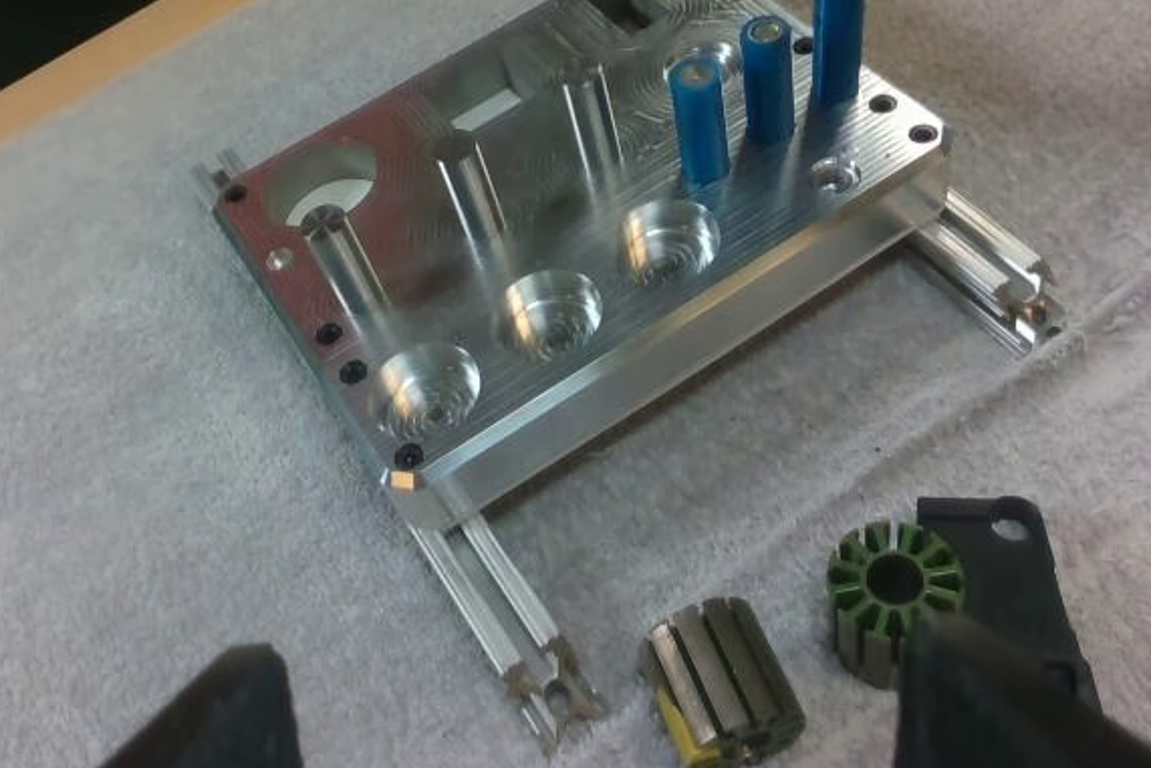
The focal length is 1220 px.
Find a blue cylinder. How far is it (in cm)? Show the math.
Pixel: (845, 47)
Edge pixels: (813, 16), (863, 19)
Size in pixels = sqrt((863 - 813)**2 + (19 - 16)**2) = 50 px
True size ~ 1.7 cm
Distance = focal length * true size / size in pixels = 1220 * 1.7 / 50 = 41.5 cm
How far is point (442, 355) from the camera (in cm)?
42.7
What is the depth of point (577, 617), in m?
0.415
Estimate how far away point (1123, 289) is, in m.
0.447
